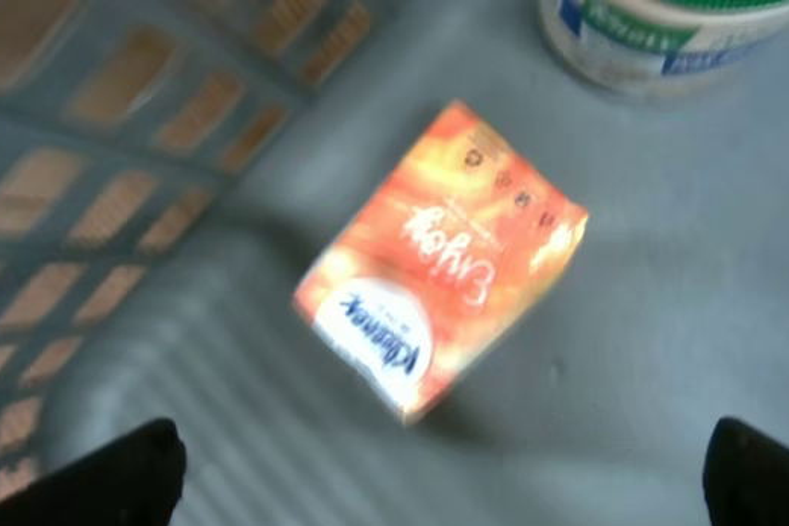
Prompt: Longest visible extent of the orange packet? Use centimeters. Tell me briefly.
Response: 7.6cm.

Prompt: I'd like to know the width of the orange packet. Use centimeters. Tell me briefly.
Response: About 5.4cm.

